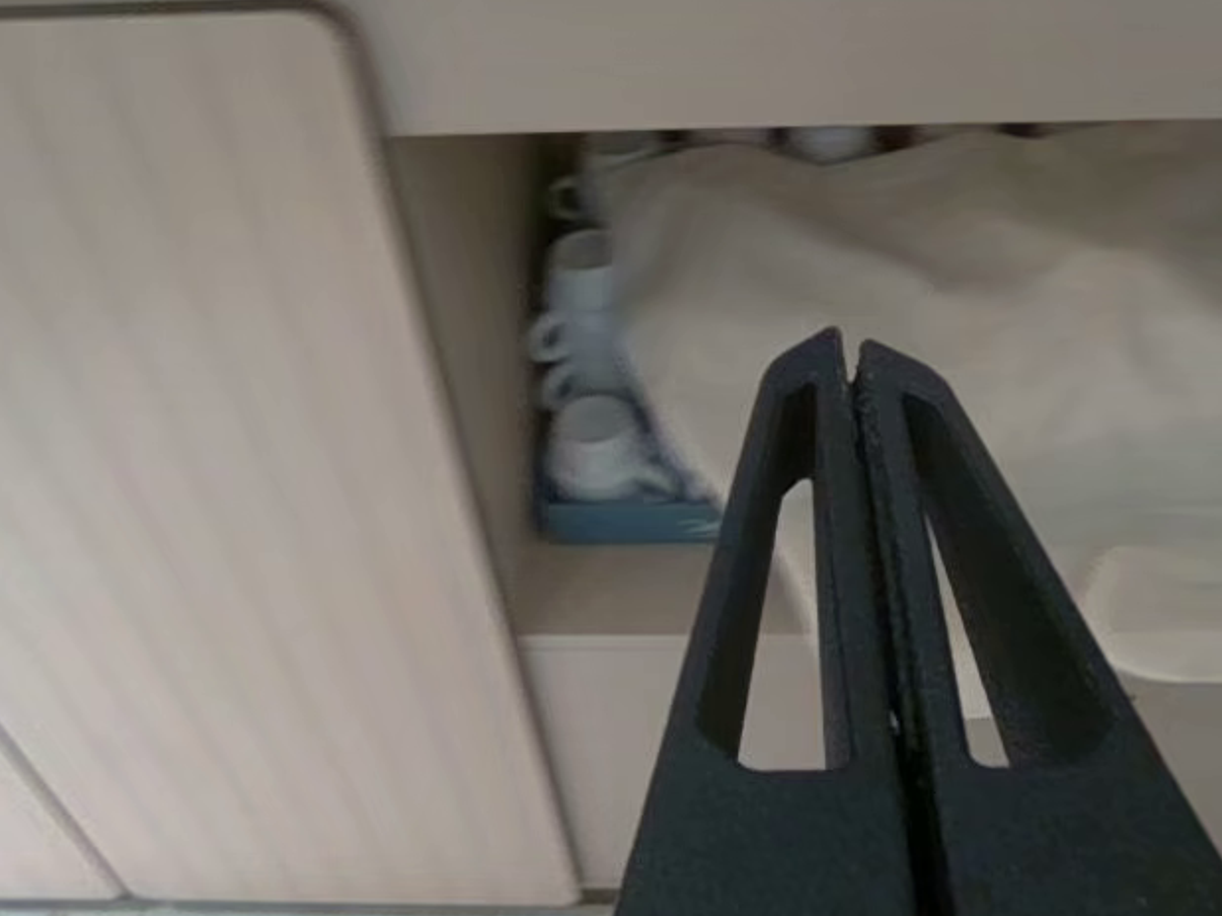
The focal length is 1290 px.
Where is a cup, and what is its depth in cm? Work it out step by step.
Location: (603, 466)
Edges: (613, 397), (613, 500)
Size in pixels = 500 − 397 = 103 px
Real size ≈ 7.2 cm
Depth = focal length × real size / size in pixels = 1290 × 7.2 / 103 = 90.2 cm
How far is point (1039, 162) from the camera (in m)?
0.861
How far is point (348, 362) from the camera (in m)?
0.682
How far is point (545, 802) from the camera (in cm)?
98.7
